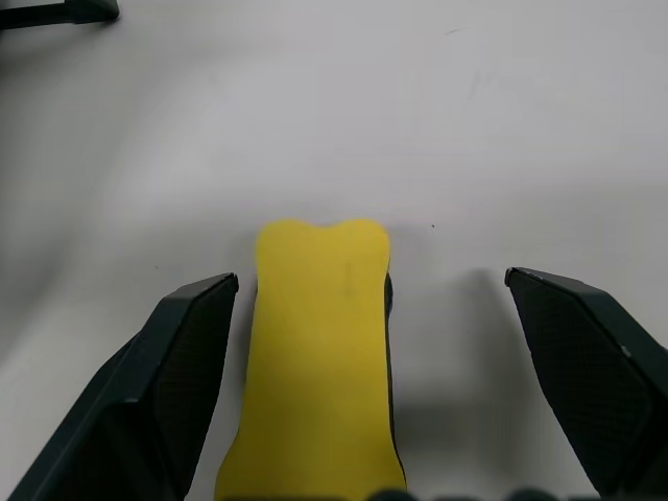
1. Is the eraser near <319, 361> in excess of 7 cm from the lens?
Yes
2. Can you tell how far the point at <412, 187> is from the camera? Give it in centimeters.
12 cm
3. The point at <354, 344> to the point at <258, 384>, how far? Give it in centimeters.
2 cm
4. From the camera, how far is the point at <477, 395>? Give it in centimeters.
10 cm
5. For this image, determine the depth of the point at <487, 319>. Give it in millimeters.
104 mm
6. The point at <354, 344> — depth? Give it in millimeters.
89 mm
